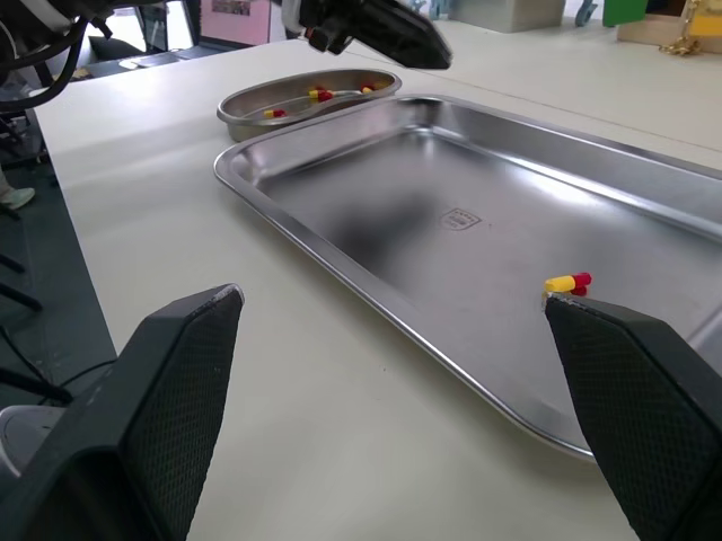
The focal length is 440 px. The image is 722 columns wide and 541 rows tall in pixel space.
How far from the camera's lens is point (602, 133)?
1.201 ft

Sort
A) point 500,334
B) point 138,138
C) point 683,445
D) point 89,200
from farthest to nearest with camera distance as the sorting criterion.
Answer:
1. point 138,138
2. point 89,200
3. point 500,334
4. point 683,445

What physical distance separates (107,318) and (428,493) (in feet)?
0.569

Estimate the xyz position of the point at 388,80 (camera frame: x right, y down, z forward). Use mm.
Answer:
(26, -195, 447)

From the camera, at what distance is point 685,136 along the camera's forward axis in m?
0.353

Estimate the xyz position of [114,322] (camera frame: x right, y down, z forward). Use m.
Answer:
(-0.122, 0.025, 0.215)

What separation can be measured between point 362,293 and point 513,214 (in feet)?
0.430

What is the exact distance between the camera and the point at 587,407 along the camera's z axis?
3.36 inches

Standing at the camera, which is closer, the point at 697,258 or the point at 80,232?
the point at 697,258

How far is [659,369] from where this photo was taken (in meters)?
0.065

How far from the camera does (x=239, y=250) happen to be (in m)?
0.258

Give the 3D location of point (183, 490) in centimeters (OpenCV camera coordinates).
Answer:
(-2.8, 3.4, 6.9)

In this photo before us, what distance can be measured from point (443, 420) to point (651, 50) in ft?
2.039

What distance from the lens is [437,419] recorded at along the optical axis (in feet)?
0.530

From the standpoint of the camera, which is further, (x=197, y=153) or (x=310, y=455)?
(x=197, y=153)

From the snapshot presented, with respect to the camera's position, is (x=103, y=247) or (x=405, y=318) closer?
(x=405, y=318)

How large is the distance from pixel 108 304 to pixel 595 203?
0.928 ft

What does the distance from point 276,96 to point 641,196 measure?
34.2 cm

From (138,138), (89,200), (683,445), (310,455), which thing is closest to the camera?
(683,445)

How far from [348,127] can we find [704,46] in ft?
1.584

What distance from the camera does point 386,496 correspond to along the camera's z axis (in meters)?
0.141

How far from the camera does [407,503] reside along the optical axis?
0.139m

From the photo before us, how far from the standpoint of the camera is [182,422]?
2.67 inches
